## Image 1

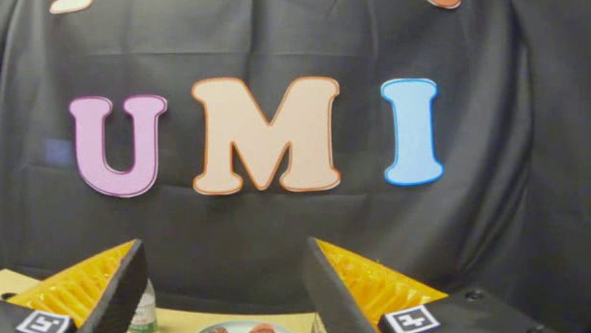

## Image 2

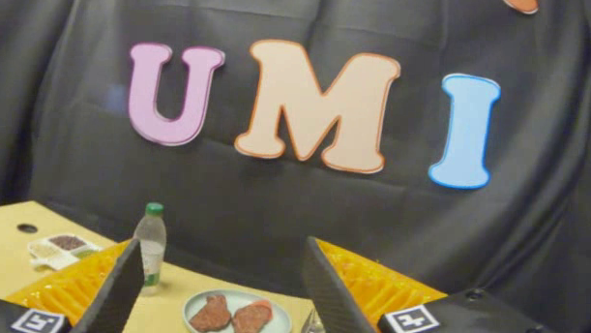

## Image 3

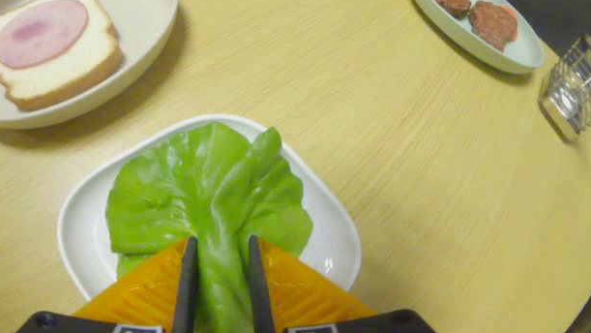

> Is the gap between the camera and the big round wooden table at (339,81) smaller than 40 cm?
yes
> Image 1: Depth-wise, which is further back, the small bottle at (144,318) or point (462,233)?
point (462,233)
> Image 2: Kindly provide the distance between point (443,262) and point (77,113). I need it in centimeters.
113.6 cm
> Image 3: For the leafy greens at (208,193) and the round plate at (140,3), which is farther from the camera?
the round plate
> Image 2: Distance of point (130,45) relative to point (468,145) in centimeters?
94.5 cm
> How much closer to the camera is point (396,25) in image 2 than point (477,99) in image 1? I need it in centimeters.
10.6 cm
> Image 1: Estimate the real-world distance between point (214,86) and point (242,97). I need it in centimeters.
7.5 cm
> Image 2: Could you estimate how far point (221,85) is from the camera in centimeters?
72.4 cm
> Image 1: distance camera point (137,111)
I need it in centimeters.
70.7 cm
